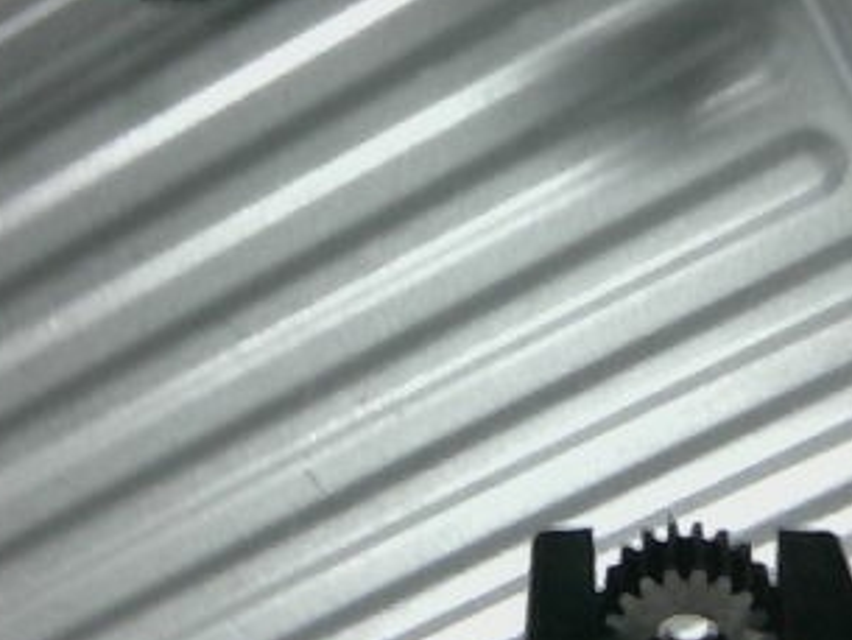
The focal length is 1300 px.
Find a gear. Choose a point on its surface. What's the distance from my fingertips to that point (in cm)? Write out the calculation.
Where the fingertips would meet: pixel (685, 613), depth: about 16.0 cm
Gear: pixel (685, 599), depth: about 14.2 cm
Ahead = object depth - fingertip depth = 14.2 - 16.0 = -1.8 cm
Right of the fingertips: about -0.1 cm
Down from the fingertips: about -0.8 cm
Distance = sqrt(ahead^2 + right^2 + down^2) = sqrt((-1.8)^2 + (-0.1)^2 + (-0.8)^2) = 2.0 cm
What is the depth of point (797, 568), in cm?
14.5
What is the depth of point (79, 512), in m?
0.24
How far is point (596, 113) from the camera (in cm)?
21.4
